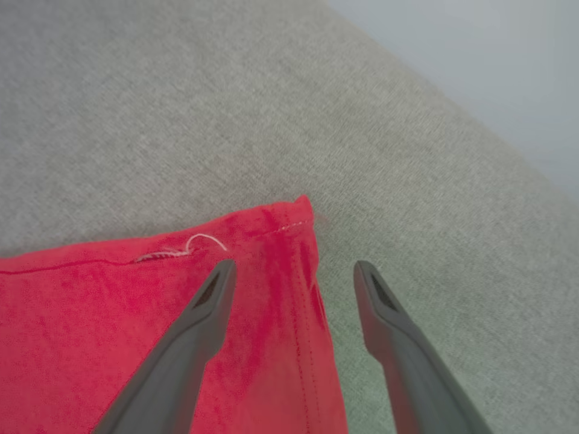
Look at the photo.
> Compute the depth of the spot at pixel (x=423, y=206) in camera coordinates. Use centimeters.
That's 16 cm.
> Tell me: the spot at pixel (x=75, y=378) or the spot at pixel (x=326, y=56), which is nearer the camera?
The spot at pixel (x=75, y=378) is in front.
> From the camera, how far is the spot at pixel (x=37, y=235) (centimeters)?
Estimated at 14 cm.
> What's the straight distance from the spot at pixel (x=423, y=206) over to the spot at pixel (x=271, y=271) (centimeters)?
It's about 9 cm.
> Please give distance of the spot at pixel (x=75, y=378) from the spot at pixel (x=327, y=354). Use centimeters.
I'd say 11 cm.
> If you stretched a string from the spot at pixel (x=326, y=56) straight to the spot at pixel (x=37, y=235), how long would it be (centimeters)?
Roughly 19 cm.
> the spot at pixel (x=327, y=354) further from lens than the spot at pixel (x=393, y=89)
No
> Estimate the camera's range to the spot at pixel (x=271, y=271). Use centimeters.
It's about 14 cm away.
